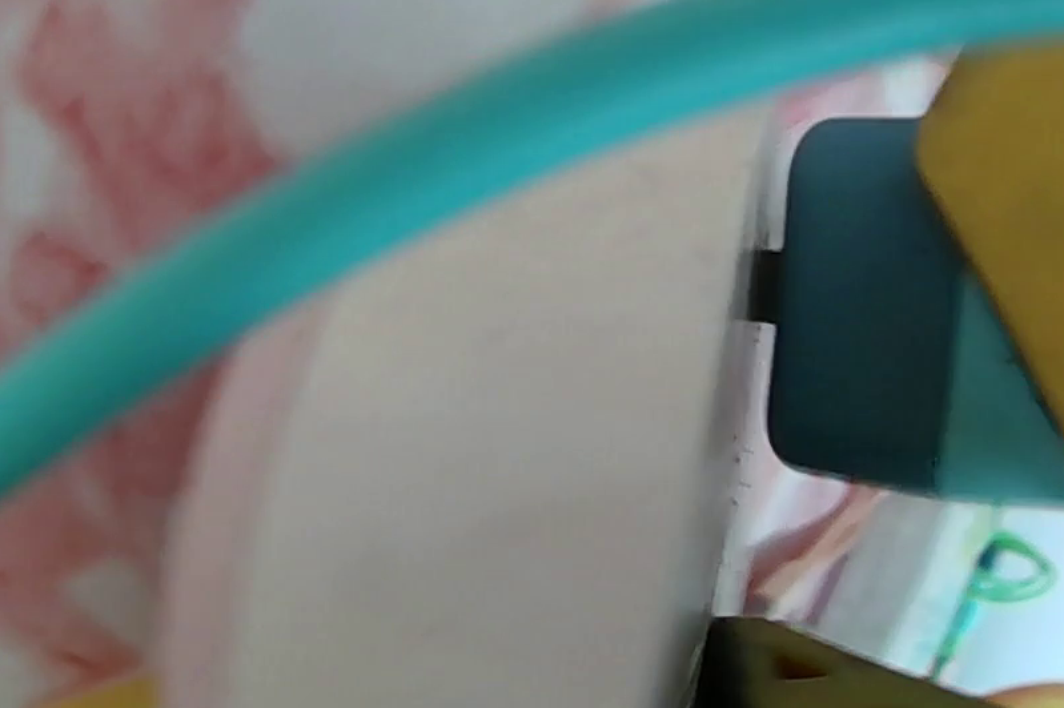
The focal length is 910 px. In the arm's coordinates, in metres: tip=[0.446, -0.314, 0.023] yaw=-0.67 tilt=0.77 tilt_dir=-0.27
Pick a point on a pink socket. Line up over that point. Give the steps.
Pink socket: pixel (450, 402)
Going straight down, the gripper lands at: (346, 563)
Gap right in the image: about -0.021 m, ignoring height (the point only appears right of the landing spot because of the viewpoint)
Gap up in the image: about 0.042 m
Image right, in the arm's axes = (cos(yaw), sin(yaw)) = (cos(-0.67), sin(-0.67)) = (0.784, -0.621)
Image up, in the arm's axes = (-sin(yaw), cos(yaw)) = (0.621, 0.784)
Move = gap right * image right + gap up * image up = -0.021 * (0.784, -0.621) + 0.042 * (0.621, 0.784) = (0.010, 0.046) m
Goal = tip + move = (0.446, -0.314) + (0.010, 0.046) = (0.456, -0.268) m
Distance to move = sqrt(0.010^2 + 0.046^2) = 0.047 m
Lined up before moving (within 0.02 m)? 0.047 >= 0.02, so no
